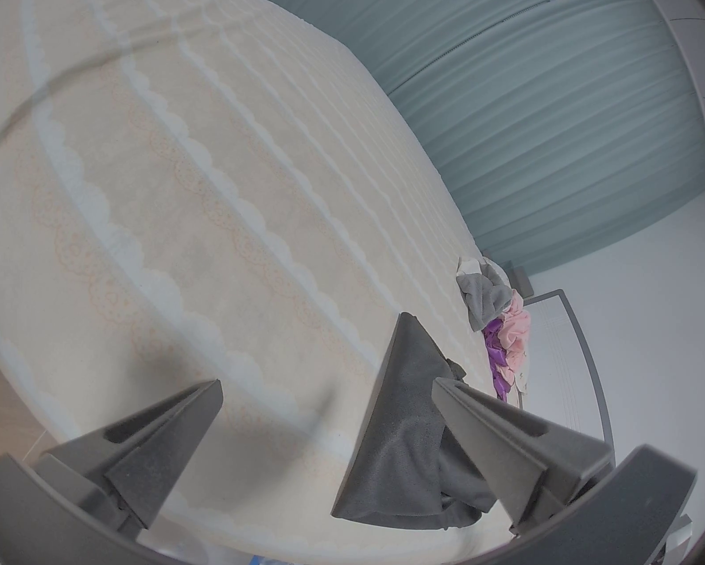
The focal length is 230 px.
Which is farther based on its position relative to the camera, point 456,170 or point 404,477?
point 456,170

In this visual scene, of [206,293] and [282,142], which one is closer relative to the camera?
[206,293]

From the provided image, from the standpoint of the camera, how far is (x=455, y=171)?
1.39 m

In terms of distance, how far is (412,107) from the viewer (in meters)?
1.22

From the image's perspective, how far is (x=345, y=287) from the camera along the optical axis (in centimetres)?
19.4

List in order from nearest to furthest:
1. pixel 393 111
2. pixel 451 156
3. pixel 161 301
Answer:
pixel 161 301 < pixel 393 111 < pixel 451 156

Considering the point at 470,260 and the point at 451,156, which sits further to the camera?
the point at 451,156

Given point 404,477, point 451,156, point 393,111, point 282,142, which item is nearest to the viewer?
point 404,477

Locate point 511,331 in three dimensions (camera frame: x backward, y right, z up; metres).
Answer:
(-0.571, 0.446, -0.138)

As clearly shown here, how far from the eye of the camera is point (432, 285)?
0.37 meters

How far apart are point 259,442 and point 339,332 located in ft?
0.31

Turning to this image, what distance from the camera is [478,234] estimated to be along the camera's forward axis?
1618 millimetres

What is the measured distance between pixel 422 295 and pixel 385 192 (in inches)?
6.55

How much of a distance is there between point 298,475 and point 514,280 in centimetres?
191.6

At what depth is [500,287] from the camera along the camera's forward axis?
52.4cm

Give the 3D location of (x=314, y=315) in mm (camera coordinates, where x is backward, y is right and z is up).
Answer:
(-158, -27, -23)

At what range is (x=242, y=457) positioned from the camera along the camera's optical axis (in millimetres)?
90

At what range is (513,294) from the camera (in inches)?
24.78

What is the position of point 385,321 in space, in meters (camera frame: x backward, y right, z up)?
(-0.226, 0.033, -0.039)

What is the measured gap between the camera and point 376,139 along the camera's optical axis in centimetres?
43.3

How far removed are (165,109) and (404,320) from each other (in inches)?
10.95

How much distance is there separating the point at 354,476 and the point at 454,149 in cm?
167.8

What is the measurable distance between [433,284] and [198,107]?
382mm
